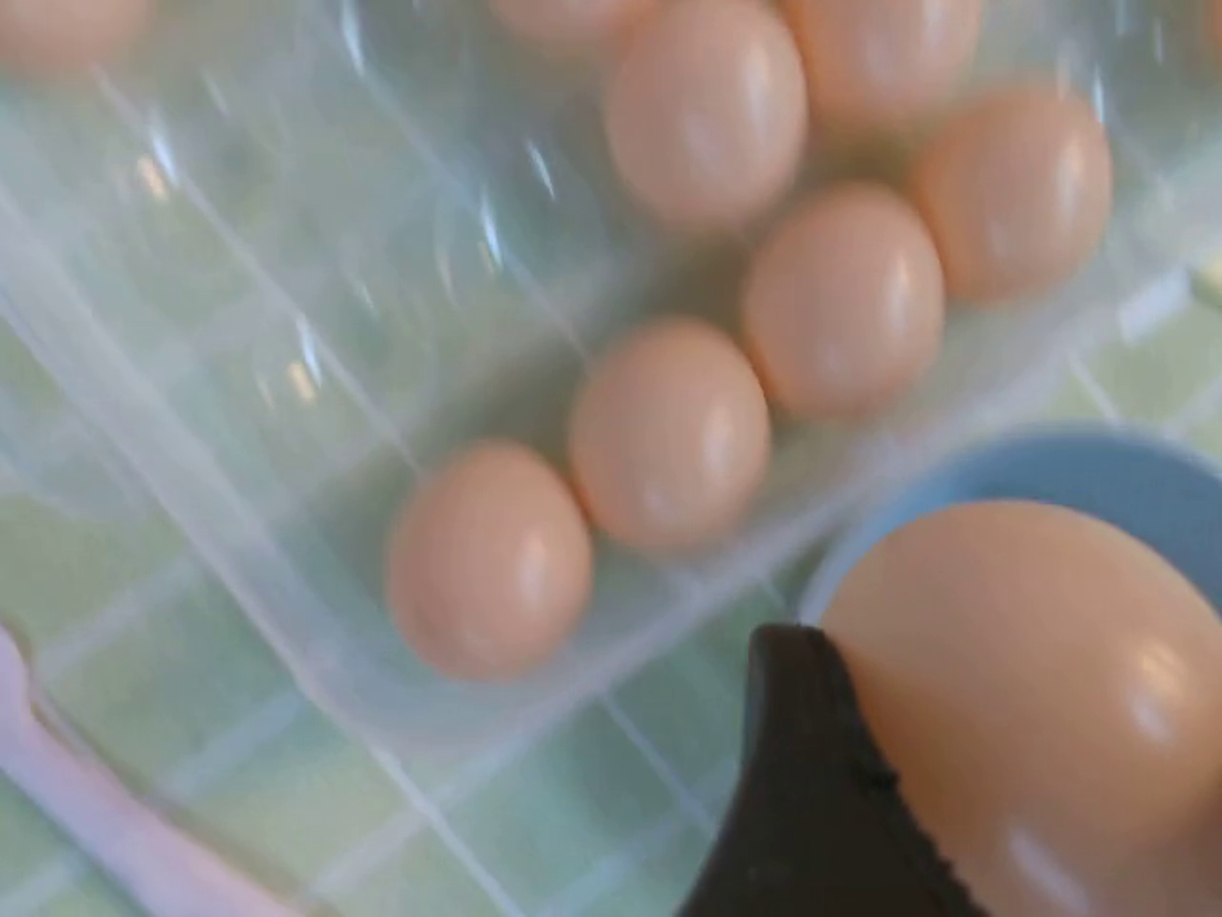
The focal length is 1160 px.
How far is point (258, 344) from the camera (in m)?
0.261
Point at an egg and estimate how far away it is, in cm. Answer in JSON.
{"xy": [489, 554], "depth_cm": 22.4}
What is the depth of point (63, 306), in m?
0.257
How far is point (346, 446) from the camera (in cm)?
26.3
